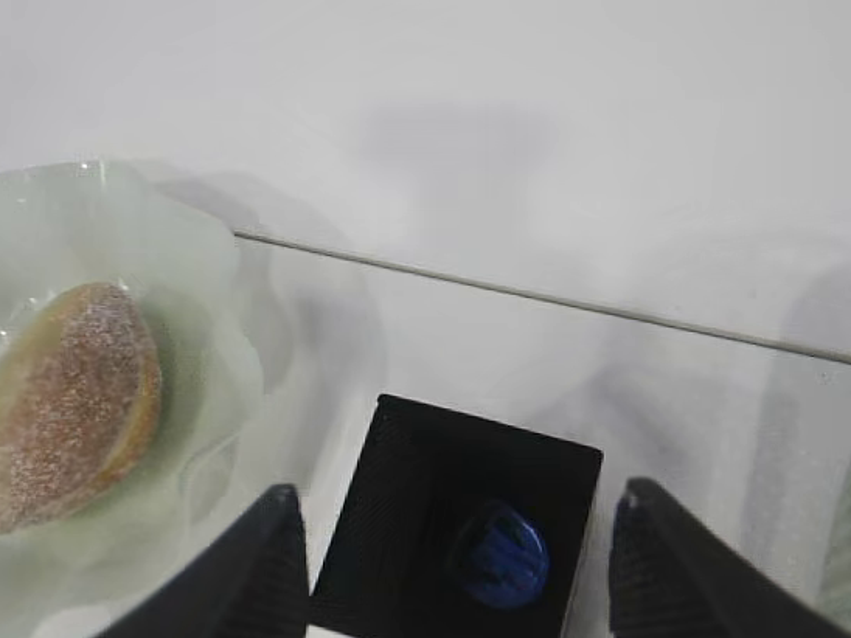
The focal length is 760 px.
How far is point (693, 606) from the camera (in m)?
0.085
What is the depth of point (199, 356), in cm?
36.7
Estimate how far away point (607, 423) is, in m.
0.337
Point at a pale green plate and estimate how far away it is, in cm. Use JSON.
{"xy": [227, 334], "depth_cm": 32.8}
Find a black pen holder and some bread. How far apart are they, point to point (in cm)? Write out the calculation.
Black pen holder: at (460, 542), depth: about 30.7 cm
Bread: at (58, 402), depth: about 30.7 cm
Offset across the image: about 17.1 cm
Depth offset = 30.7 - 30.7 = 0.0 cm
Straight-line distance = sqrt(offset across the image^2 + depth offset^2) = sqrt(17.1^2 + 0.0^2) = 17.1 cm
